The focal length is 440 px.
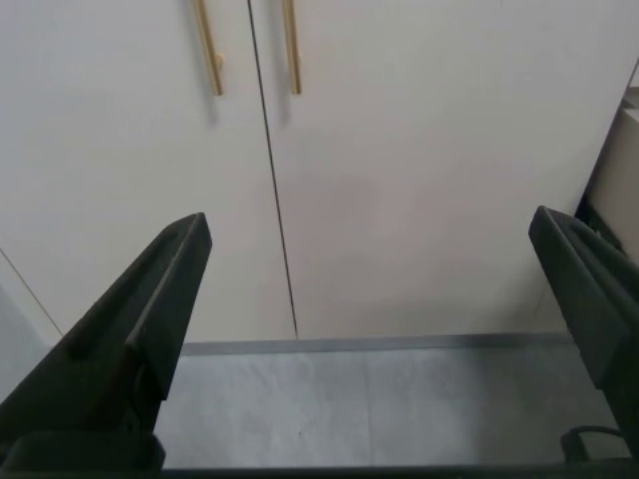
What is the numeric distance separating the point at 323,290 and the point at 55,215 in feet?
1.188

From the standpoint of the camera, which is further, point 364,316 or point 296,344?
point 296,344

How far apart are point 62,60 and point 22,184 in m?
0.176

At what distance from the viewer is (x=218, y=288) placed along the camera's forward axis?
0.637 metres

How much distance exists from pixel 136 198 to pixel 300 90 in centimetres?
24.5

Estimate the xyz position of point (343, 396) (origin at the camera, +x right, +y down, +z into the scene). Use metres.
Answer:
(0.042, 0.273, 0.749)

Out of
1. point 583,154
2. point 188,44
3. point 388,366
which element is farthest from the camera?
point 388,366

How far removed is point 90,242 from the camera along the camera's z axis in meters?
0.580

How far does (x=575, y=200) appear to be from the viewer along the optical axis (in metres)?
0.540

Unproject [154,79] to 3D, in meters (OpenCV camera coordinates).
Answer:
(-0.165, -0.160, 0.441)

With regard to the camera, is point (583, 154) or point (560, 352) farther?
point (560, 352)

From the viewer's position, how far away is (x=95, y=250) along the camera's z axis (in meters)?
0.589

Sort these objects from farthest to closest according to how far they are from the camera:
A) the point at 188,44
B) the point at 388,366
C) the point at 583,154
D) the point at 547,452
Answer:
the point at 388,366 > the point at 547,452 > the point at 583,154 > the point at 188,44

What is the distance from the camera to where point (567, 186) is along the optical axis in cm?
52.6

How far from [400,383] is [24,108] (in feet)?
2.195

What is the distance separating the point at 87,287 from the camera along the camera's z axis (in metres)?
0.636

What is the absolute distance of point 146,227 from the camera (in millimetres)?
564

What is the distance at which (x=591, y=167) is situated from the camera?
1.670 ft

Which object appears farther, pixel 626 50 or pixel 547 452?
pixel 547 452

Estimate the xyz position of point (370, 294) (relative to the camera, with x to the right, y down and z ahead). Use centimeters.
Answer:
(7.6, 8.2, 64.9)

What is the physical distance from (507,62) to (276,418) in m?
0.622

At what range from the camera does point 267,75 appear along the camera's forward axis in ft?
1.436

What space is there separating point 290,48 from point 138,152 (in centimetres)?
21.3
